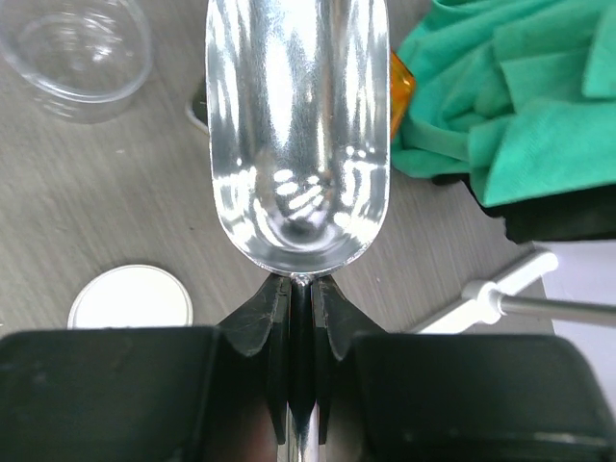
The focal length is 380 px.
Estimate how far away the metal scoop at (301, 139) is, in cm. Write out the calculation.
Real size ≈ 5.7 cm
Edge pixels: (211, 139), (388, 139)
Apparent size = 388 - 211 = 177 px
Distance from the camera = focal length × real size / apparent size = 380 × 5.7 / 177 = 12.2 cm
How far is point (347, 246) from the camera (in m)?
0.124
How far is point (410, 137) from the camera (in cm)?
39.3
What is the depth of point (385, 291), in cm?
43.4
